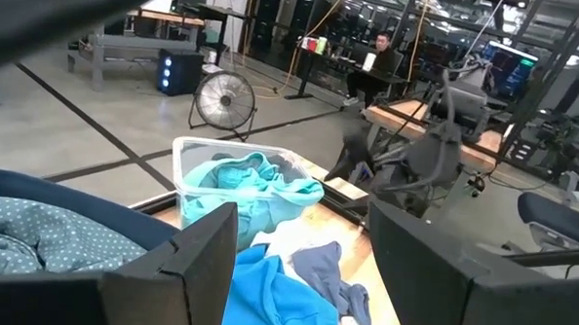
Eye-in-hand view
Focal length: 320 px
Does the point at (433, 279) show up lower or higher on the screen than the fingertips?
lower
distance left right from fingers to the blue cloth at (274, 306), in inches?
0.7 in left
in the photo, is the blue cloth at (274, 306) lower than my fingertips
yes
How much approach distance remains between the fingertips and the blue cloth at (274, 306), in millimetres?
279 mm
